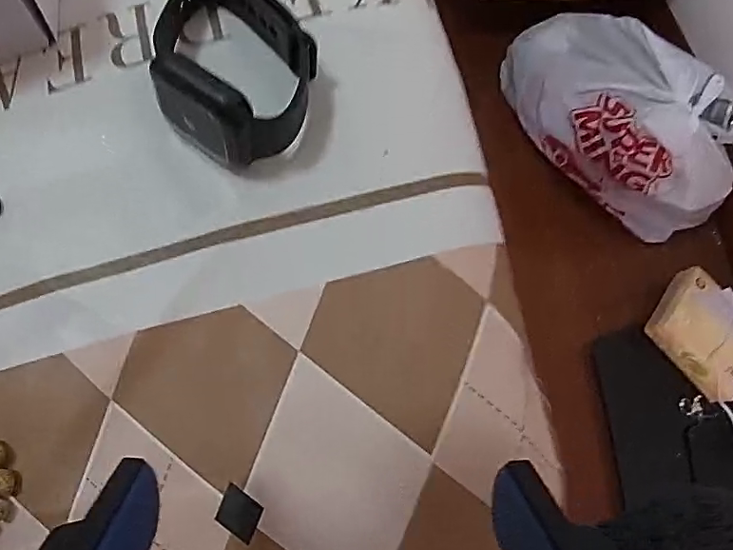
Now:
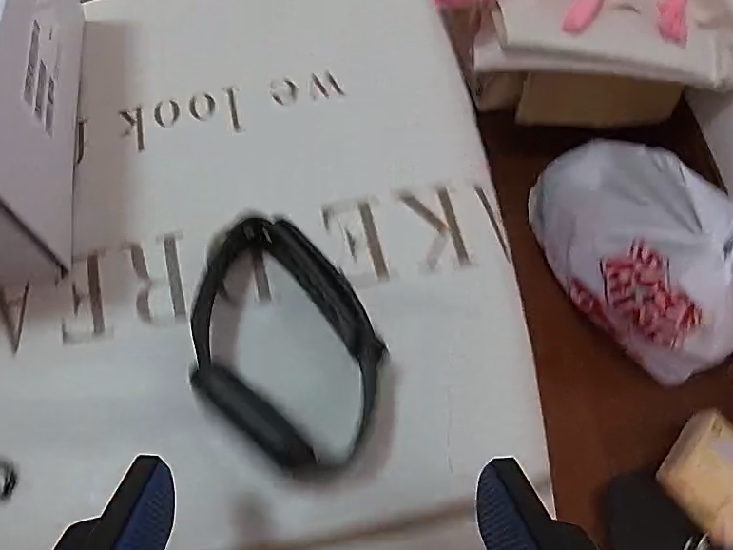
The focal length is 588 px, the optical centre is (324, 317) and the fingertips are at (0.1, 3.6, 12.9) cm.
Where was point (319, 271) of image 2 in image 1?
out of view
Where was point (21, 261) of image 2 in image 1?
[16, 30]
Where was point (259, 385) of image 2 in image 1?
[208, 69]
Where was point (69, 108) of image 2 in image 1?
out of view
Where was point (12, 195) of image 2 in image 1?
out of view
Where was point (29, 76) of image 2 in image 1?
out of view
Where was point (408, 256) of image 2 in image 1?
[339, 0]
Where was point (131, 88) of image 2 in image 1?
out of view
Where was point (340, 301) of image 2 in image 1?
[278, 17]
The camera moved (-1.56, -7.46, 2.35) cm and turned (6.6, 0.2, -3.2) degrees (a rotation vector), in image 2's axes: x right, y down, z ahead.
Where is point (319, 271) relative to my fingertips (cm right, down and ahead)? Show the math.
In image 1: out of view, so can't triangulate
Estimated depth ≈ 16.8 cm
Right of the camera = (x - centre x) · depth / focal length = (319 - 324) · 16.8 / 588 = -0.1 cm
Down from the camera = (y - centre y) · depth / focal length = (271 - 317) · 16.8 / 588 = -1.3 cm
Offset = (right, down, depth) - fingertips = (-0.1, -1.3, 16.8) - (0.1, 3.6, 12.9) = (-0.2, -4.9, 3.9) cm
Between the fingers? no
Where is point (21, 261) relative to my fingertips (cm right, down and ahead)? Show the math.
In image 1: (16, 30)
Lens distortion: too large to triangulate
Estimated depth ≈ 16.3 cm
Right of the camera ≈ -9.3 cm
Down from the camera ≈ -1.7 cm
Offset = (right, down, depth) - fingertips = (-9.3, -1.7, 16.3) - (0.1, 3.6, 12.9) = (-9.4, -5.3, 3.4) cm
Between the fingers? no
